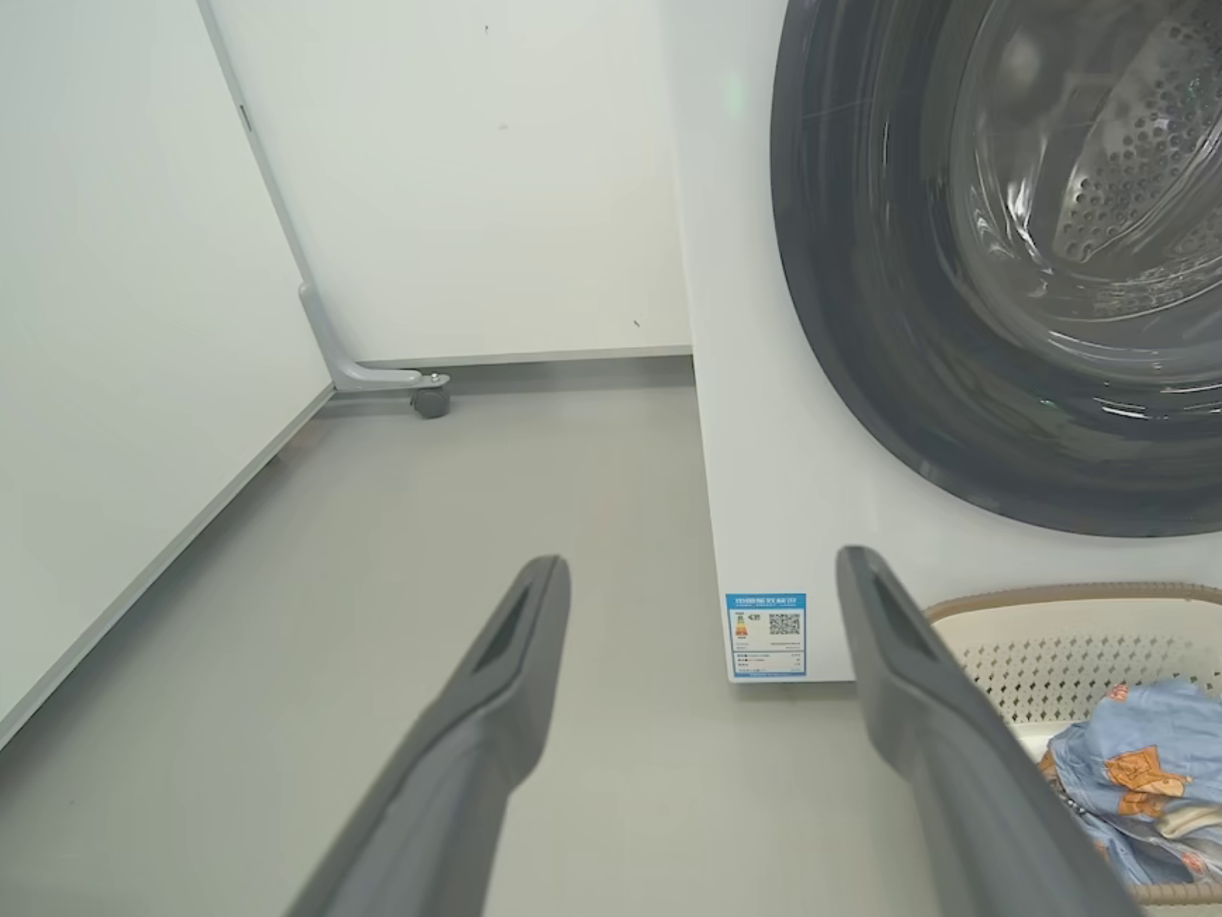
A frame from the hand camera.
**Judging by the image, how wide do you think the small blue label sticker is? I need it in centimeters.**
6.2 cm

**Between the small blue label sticker at pixel [765, 615] and the basket at pixel [1072, 639], what's the distance? I need it in centimeters.**
23.4 cm

**Distance from the washing machine at pixel [1134, 207] to the caster at pixel [428, 400]? I need it in centimeters.**
94.5 cm

**From this vantage point, how far off is the small blue label sticker? I need it in centimeters.**
56.0 cm

